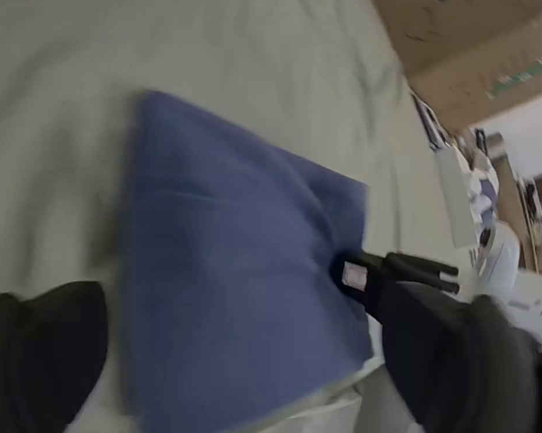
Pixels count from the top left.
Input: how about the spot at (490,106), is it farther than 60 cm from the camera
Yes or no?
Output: Yes
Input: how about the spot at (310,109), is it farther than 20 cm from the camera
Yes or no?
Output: Yes
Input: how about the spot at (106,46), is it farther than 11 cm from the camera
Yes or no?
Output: Yes
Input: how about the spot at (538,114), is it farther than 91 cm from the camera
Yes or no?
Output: Yes
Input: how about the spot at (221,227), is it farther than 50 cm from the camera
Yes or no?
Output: No
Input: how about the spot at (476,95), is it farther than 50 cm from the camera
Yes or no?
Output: Yes
